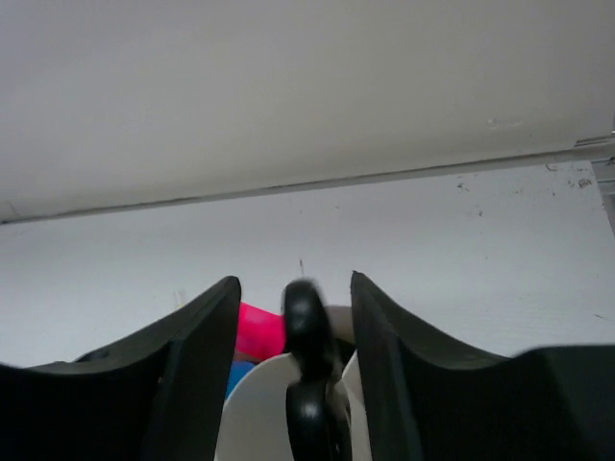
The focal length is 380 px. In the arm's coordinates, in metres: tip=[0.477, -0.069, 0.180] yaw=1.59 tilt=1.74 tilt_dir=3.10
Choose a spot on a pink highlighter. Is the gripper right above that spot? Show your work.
Pink highlighter: pixel (261, 338)
Going straight down, the gripper lands at: (385, 439)
Gap right in the image ≈ -0.043 m
Gap up in the image ≈ 0.021 m
Image right, in the arm's axes = (cos(yaw), sin(yaw)) = (cos(1.59), sin(1.59)) = (-0.019, 1.000)
Image up, in the arm's axes = (-sin(yaw), cos(yaw)) = (-1.000, -0.019)
Move = gap right × image right + gap up × image up = -0.043 × (-0.019, 1.000) + 0.021 × (-1.000, -0.019) = (-0.020, -0.043) m
New position = tip + move = (0.477, -0.069) + (-0.020, -0.043) = (0.457, -0.112) m
Distance to move = √((-0.020)² + (-0.043)²) = 0.047 m
Lined up (within 0.02 m)? 0.047 ≥ 0.02, so no
